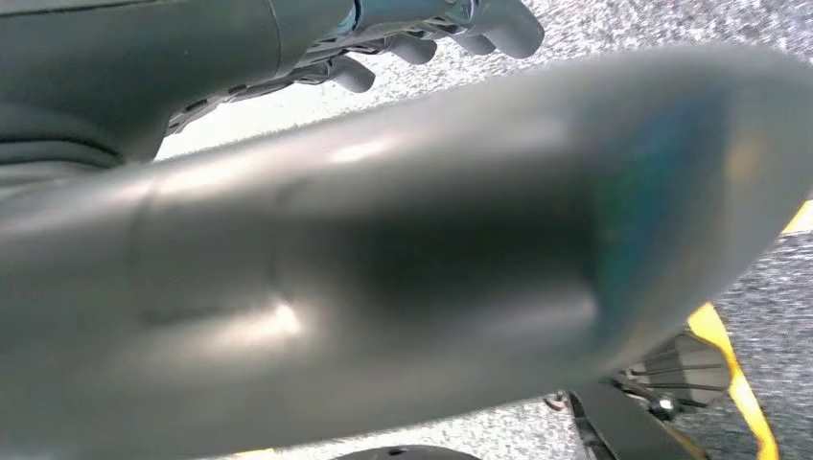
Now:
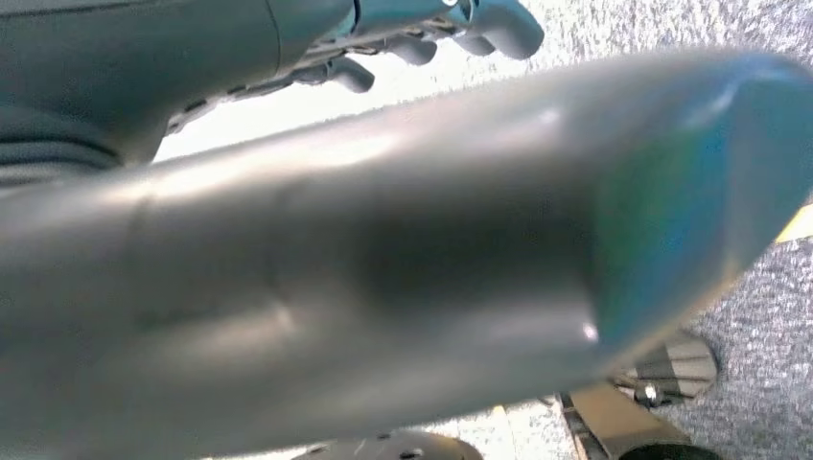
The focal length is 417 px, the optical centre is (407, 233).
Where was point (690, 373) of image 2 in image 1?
[703, 381]
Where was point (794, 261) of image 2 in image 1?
out of view
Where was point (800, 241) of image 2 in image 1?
out of view
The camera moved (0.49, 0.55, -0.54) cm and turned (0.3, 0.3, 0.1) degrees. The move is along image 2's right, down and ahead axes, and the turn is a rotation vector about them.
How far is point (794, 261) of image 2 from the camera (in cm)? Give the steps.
In image 1: out of view, so can't triangulate
Depth ~ 33.1 cm
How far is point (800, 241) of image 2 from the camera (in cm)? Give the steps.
In image 1: out of view, so can't triangulate
Depth ~ 33.0 cm
